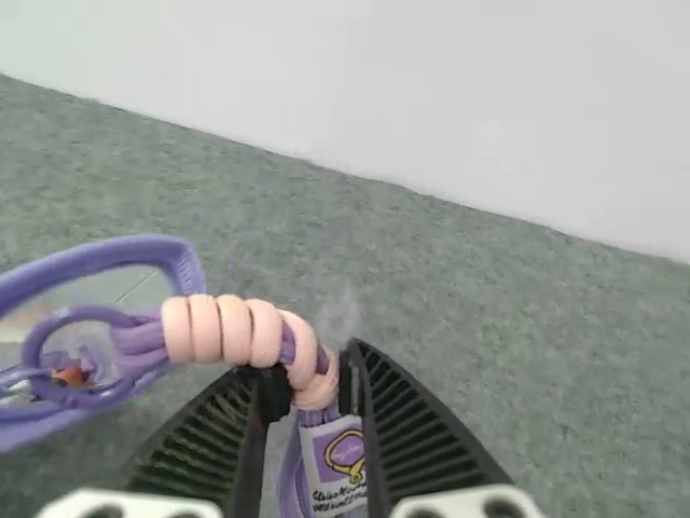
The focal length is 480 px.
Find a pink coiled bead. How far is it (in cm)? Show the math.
Position in the image: (237, 329)
Endpoints: (161, 310), (338, 375)
Size in pixels = sqrt((338 - 161)^2 + (375 - 310)^2) = 189 px
Physical size ≈ 4.4 cm
Distance from the camera = focal length * physical size / size in pixels = 480 * 4.4 / 189 = 11.2 cm
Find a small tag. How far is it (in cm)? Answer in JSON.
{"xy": [335, 452], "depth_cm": 12.6}
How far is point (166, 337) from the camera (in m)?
0.098
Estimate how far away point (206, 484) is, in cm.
8.1
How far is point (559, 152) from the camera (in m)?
0.490
